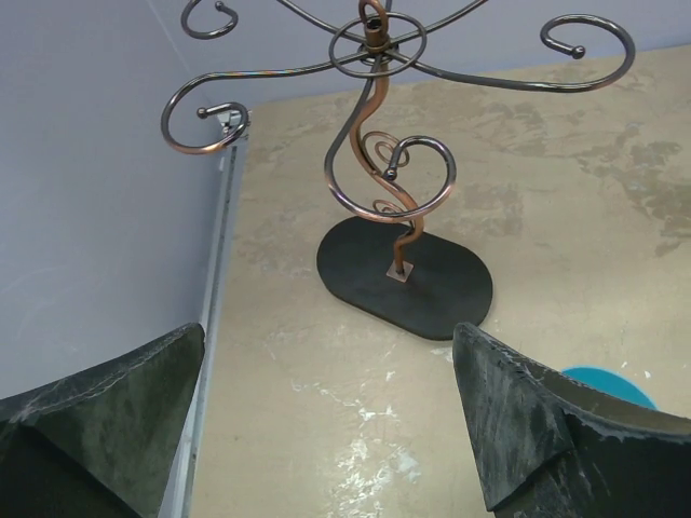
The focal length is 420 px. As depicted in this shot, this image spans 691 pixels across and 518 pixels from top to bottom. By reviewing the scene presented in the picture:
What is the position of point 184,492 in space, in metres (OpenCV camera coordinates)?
(-0.183, 0.252, 0.455)

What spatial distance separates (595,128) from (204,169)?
1.878 feet

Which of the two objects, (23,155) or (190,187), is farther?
(190,187)

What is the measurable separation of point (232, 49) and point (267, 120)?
115 millimetres

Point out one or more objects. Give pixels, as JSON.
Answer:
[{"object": "rack", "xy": [373, 162]}]

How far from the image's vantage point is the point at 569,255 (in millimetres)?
495

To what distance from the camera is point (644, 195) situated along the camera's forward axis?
0.512 m

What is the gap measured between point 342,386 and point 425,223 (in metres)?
0.231

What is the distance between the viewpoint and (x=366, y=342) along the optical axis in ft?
1.614

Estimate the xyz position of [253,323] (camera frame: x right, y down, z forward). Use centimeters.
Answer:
(-12.3, 7.6, 52.9)

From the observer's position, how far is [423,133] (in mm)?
619

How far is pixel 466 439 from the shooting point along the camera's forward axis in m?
0.428

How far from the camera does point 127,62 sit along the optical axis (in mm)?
493

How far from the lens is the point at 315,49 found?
627 mm

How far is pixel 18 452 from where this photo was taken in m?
0.065

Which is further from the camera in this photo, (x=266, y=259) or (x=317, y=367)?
(x=266, y=259)

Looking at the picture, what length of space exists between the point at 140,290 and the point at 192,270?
11.5 cm

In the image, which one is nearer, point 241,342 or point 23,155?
point 23,155
